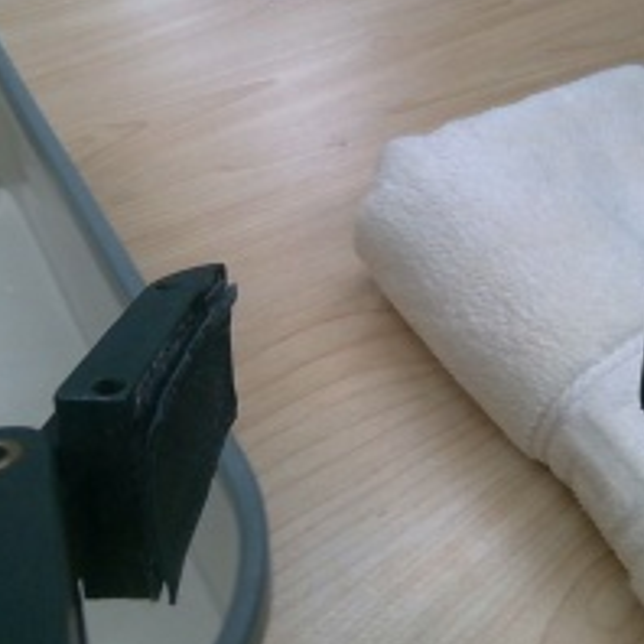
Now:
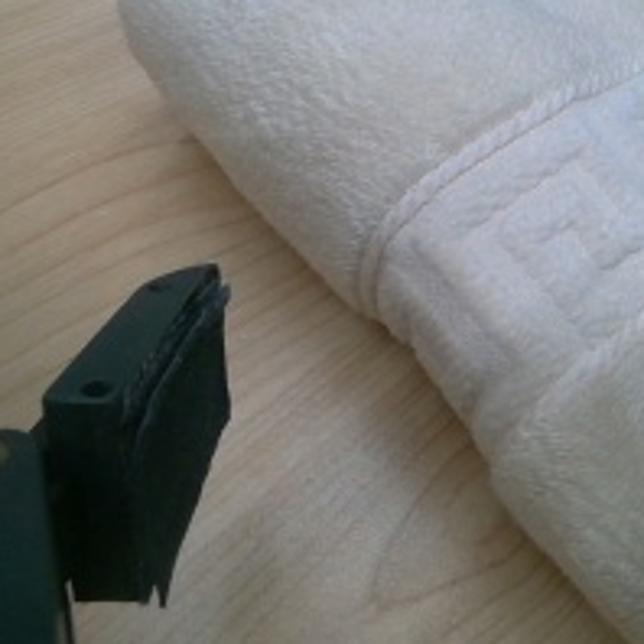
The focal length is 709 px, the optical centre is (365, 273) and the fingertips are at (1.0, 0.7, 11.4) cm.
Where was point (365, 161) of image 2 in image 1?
[550, 355]
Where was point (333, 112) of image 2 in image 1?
[527, 319]
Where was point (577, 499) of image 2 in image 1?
out of view
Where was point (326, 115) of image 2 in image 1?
[522, 321]
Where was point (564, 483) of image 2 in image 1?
out of view
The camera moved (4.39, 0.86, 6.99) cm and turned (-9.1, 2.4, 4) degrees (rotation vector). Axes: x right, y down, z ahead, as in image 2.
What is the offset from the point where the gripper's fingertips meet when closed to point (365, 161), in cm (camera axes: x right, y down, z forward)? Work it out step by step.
Match in image 1: (550, 355)
Lens distortion: small
With the camera's turn undone = (550, 355) rotated by (9.1, -2.4, -4) degrees = (519, 230)
Parallax in x = 519 - 365 = 154 px
Pixels from centre = 519 - 365 = 154 px
Depth = (focal length * move right - pixels from centre * move ahead) / parallax = (709 * 4.39 - 154 * 6.99) / 154 = (3112.51 - 1076.46) / 154 = 2036.05 / 154 = 13.2 cm
Right of the camera = (x - centre x) * depth / focal length = (365 - 365) * 13.2 / 709 = 0.0 cm
Down from the camera = (y - centre y) * depth / focal length = (161 - 273) * 13.2 / 709 = -2.1 cm
From the fingertips = (right, down, depth) - fingertips = (0.0, -2.1, 13.2) - (1.0, 0.7, 11.4) = (-1.0, -2.8, 1.8) cm
Between the fingers? no
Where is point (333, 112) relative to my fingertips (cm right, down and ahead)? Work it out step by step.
Match in image 1: (527, 319)
Lens distortion: small
With the camera's turn undone = (527, 319) rotated by (9.1, -2.4, -4) degrees = (495, 196)
Parallax in x = 495 - 333 = 162 px
Pixels from centre = 495 - 365 = 130 px
Depth = (focal length * move right - pixels from centre * move ahead) / parallax = (709 * 4.39 - 130 * 6.99) / 162 = (3112.51 - 908.7) / 162 = 2203.81 / 162 = 13.6 cm
Right of the camera = (x - centre x) * depth / focal length = (333 - 365) * 13.6 / 709 = -0.6 cm
Down from the camera = (y - centre y) * depth / focal length = (112 - 273) * 13.6 / 709 = -3.1 cm
From the fingertips = (right, down, depth) - fingertips = (-0.6, -3.1, 13.6) - (1.0, 0.7, 11.4) = (-1.6, -3.8, 2.2) cm
Between the fingers? no
